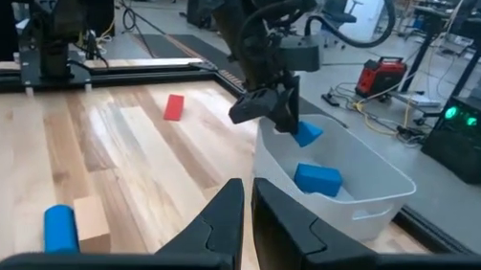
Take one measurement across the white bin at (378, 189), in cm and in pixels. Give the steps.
Real size ≈ 21.2 cm
Edges: (259, 125), (396, 213)
Apparent size = √((396 − 259)² + (213 − 125)²) = 163 px
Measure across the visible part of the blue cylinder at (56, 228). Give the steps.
Real size ≈ 3.0 cm
Edges: (44, 228), (76, 228)
Apparent size = 76 − 44 = 32 px
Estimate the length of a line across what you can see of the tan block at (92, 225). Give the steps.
Real size ≈ 3.0 cm
Edges: (76, 228), (107, 223)
Apparent size = √((107 − 76)² + (228 − 223)²) = 31 px
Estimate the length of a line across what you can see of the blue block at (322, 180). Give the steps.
Real size ≈ 6.7 cm
Edges: (294, 176), (341, 184)
Apparent size = √((341 − 294)² + (184 − 176)²) = 48 px
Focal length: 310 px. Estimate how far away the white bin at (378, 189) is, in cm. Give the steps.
Depth = focal length × real size / apparent size = 310 × 21.2 / 163 = 40.3 cm
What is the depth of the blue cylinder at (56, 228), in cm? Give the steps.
Depth = focal length × real size / apparent size = 310 × 3.0 / 32 = 29.1 cm
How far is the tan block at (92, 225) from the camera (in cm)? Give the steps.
Depth = focal length × real size / apparent size = 310 × 3.0 / 31 = 30.0 cm
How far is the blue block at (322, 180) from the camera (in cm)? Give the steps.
Depth = focal length × real size / apparent size = 310 × 6.7 / 48 = 43.3 cm
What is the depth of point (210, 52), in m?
3.93
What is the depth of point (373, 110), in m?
3.19
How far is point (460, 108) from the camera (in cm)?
235.1
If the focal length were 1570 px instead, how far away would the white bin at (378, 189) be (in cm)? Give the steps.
Depth = focal length × real size / apparent size = 1570 × 21.2 / 163 = 204.2 cm
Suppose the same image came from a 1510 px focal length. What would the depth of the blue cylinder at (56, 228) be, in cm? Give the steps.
Depth = focal length × real size / apparent size = 1510 × 3.0 / 32 = 141.6 cm
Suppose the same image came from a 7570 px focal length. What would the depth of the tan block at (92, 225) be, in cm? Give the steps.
Depth = focal length × real size / apparent size = 7570 × 3.0 / 31 = 732.6 cm
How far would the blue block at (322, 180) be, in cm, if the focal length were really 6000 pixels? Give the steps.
Depth = focal length × real size / apparent size = 6000 × 6.7 / 48 = 837.5 cm
